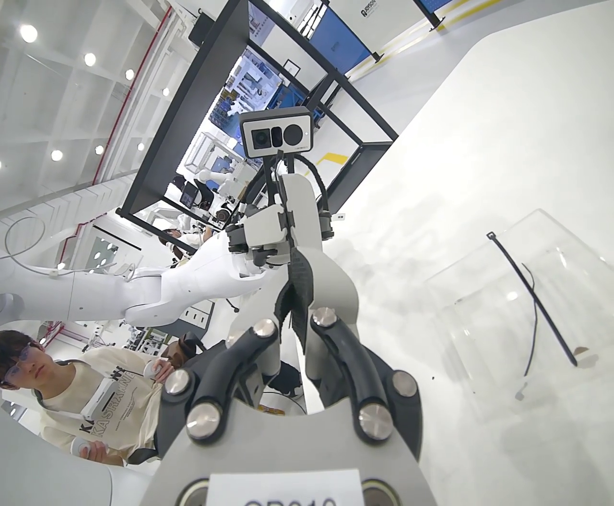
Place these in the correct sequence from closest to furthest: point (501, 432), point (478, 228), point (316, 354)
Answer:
point (316, 354) → point (501, 432) → point (478, 228)

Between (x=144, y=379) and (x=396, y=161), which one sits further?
(x=144, y=379)

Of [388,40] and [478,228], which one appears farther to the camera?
[388,40]

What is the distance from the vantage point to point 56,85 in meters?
2.43

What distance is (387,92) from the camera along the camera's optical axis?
2.17m

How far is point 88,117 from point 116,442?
4.35 meters

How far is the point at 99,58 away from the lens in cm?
273.5

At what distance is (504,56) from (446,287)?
36.0cm

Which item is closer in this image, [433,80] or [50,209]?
[433,80]

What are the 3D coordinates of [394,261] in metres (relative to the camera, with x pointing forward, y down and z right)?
(0.289, 0.009, 0.126)

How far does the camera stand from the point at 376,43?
2762 mm

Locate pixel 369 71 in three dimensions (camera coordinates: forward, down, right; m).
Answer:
(3.052, -2.620, 1.071)

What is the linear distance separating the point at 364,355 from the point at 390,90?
110.73 inches

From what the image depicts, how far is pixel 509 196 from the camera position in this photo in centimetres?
20.0

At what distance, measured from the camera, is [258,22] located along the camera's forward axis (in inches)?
101.40

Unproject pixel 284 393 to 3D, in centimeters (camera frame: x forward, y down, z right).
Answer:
(109.4, 66.0, -4.7)

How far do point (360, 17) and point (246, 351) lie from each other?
396.5 centimetres

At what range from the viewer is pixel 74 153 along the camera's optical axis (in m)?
3.25

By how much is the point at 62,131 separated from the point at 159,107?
1677 mm

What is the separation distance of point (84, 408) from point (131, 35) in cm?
460.1

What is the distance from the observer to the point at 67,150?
3110 mm

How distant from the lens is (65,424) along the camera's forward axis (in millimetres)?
638

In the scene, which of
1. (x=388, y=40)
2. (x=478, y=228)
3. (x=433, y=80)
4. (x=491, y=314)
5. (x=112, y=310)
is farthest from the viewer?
(x=388, y=40)
